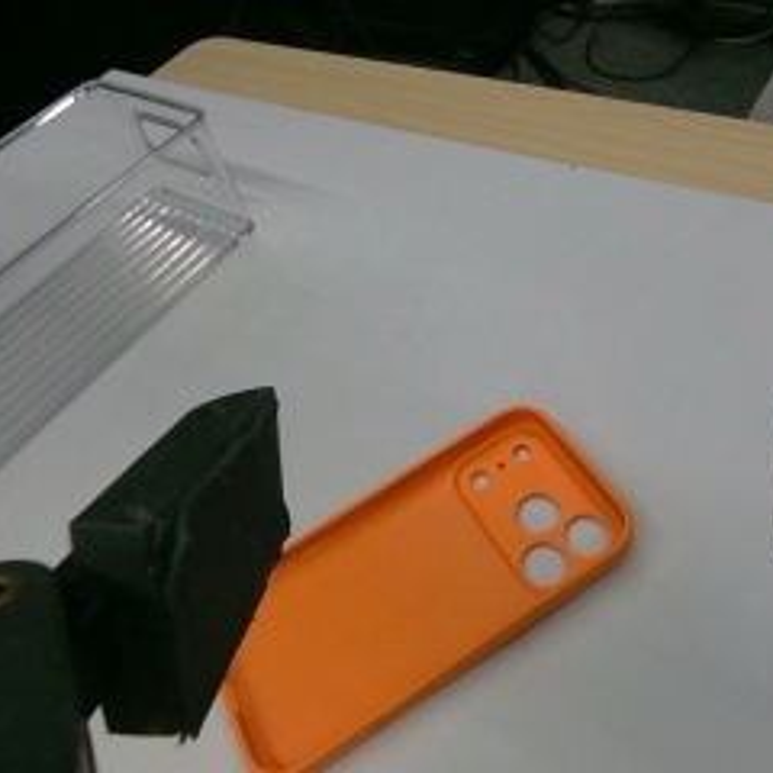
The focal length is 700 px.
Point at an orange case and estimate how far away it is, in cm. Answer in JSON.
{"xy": [426, 574], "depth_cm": 25.8}
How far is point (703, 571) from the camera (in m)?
0.245
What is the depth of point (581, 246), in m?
0.350
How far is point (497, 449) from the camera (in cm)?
28.4
